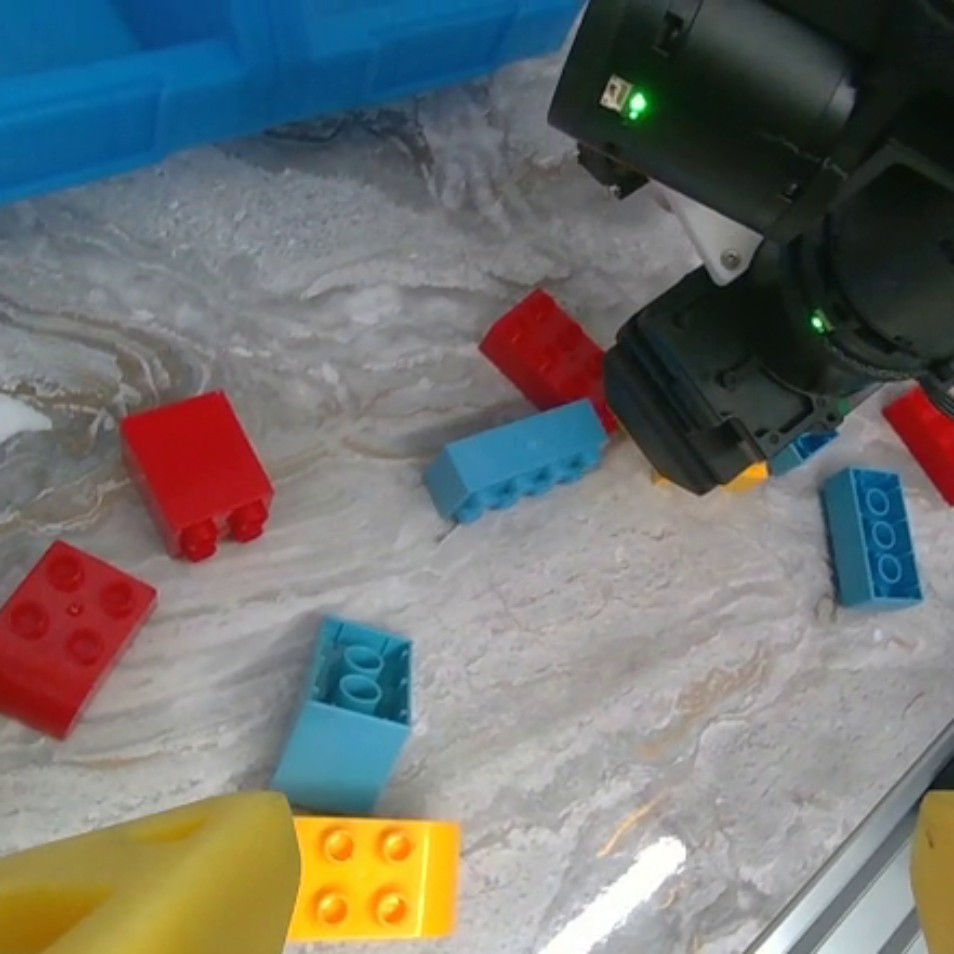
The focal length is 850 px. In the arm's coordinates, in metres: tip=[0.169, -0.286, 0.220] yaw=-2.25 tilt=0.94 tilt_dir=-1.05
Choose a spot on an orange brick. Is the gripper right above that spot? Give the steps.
Orange brick: pixel (373, 879)
Spot straight below the gripper: (335, 864)
Gap right in the picture: about 0.012 m
Gap up in the picture: about -0.003 m
Picture right, in the arm's axes = (cos(yaw), sin(yaw)) = (cos(-2.25), sin(-2.25)) = (-0.628, -0.778)
Picture up, in the arm's axes = (-sin(yaw), cos(yaw)) = (0.778, -0.628)
Move = gap right * picture right + gap up * picture up = 0.012 * (-0.628, -0.778) + (-0.003) * (0.778, -0.628) = (-0.010, -0.007) m
Target = tip + move = (0.169, -0.286) + (-0.010, -0.007) = (0.159, -0.293) m
Length of the move = sqrt((-0.010)^2 + (-0.007)^2) = 0.012 m
Lined up (within 0.02 m)? 0.012 < 0.02, so yes
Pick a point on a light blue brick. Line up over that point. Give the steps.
Light blue brick: pixel (349, 710)
Spot straight below the gripper: (335, 864)
Gap right in the picture: about 0.000 m
Gap up in the picture: about 0.042 m
Picture right, in the arm's axes = (cos(yaw), sin(yaw)) = (cos(-2.25), sin(-2.25)) = (-0.628, -0.778)
Picture up, in the arm's axes = (-sin(yaw), cos(yaw)) = (0.778, -0.628)
Move = gap right * picture right + gap up * picture up = 0.000 * (-0.628, -0.778) + 0.042 * (0.778, -0.628) = (0.033, -0.026) m
Target = tip + move = (0.169, -0.286) + (0.033, -0.026) = (0.202, -0.312) m
Length of the move = sqrt(0.033^2 + (-0.026)^2) = 0.042 m
Lined up before moving (within 0.02 m)? 0.042 >= 0.02, so no
